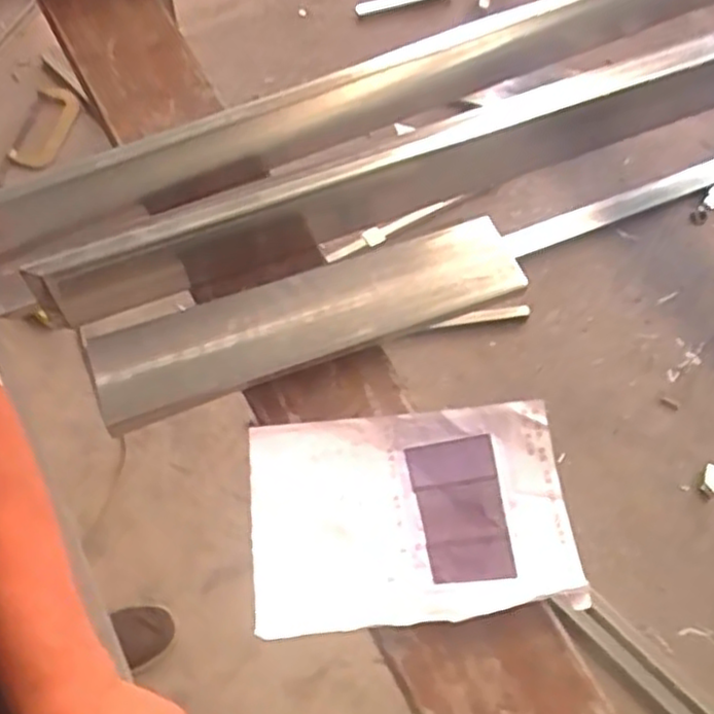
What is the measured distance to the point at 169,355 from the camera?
0.76 metres

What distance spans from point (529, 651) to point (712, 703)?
919 millimetres

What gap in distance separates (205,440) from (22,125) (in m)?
1.10

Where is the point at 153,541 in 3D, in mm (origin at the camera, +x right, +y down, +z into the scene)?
(-392, 356, 1457)

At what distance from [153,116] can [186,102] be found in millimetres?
48

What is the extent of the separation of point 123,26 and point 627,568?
126.2 cm

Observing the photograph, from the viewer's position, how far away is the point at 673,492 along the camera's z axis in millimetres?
1556

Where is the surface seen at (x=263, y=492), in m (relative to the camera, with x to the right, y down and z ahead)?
(-0.090, 0.131, 0.730)

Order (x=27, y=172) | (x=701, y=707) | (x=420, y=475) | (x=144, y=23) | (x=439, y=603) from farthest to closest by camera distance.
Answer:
(x=27, y=172) → (x=701, y=707) → (x=144, y=23) → (x=420, y=475) → (x=439, y=603)

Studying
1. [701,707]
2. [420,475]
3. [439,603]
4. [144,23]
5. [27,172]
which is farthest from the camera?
[27,172]

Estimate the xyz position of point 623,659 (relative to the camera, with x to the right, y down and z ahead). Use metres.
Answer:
(0.478, 0.543, 1.354)

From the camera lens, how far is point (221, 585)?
1.41 metres

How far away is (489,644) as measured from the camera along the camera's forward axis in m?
0.67

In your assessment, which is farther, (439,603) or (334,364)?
(334,364)

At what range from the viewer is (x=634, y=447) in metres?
1.58

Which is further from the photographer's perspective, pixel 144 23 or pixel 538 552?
pixel 144 23

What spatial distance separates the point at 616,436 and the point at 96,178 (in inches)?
45.83

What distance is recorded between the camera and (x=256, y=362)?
2.503ft

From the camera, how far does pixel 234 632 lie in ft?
4.49

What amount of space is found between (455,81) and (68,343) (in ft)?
3.33

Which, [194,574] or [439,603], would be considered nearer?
[439,603]

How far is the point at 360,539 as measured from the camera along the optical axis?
71.1cm

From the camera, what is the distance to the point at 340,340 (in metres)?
0.76
